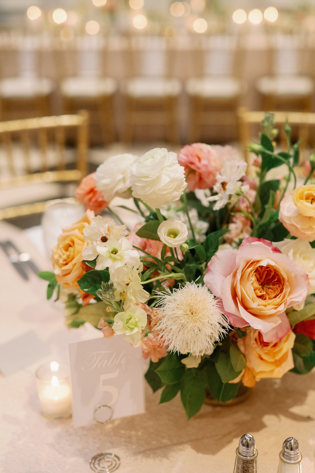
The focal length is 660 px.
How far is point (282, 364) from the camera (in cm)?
80.0
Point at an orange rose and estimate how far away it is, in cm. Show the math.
Pixel: (70, 253)
Edge pixels: (65, 288), (86, 211)
Size in the image = √((86 − 65)² + (288 − 211)²) = 80 px
Actual size ≈ 9.7 cm
Distance from the camera = focal length × actual size ÷ size in the image = 660 × 9.7 ÷ 80 = 80.0 cm
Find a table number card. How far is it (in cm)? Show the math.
Pixel: (105, 378)
Edge pixels: (93, 422), (109, 338)
Size in the image = √((109 − 93)² + (422 − 338)²) = 86 px
Actual size ≈ 10.7 cm
Distance from the camera = focal length × actual size ÷ size in the image = 660 × 10.7 ÷ 86 = 82.1 cm
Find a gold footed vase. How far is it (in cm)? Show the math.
Pixel: (231, 402)
Edge pixels: (204, 403), (250, 393)
Size in the image = √((250 − 204)² + (403 − 393)²) = 47 px
Actual size ≈ 6.5 cm
Distance from the camera = focal length × actual size ÷ size in the image = 660 × 6.5 ÷ 47 = 91.3 cm
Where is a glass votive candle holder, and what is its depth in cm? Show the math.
Pixel: (54, 390)
Edge pixels: (51, 362), (57, 418)
Size in the image = √((57 − 51)² + (418 − 362)²) = 56 px
Actual size ≈ 7.6 cm
Distance from the camera = focal length × actual size ÷ size in the image = 660 × 7.6 ÷ 56 = 89.6 cm
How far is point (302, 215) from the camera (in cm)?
76.4
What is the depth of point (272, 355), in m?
0.785
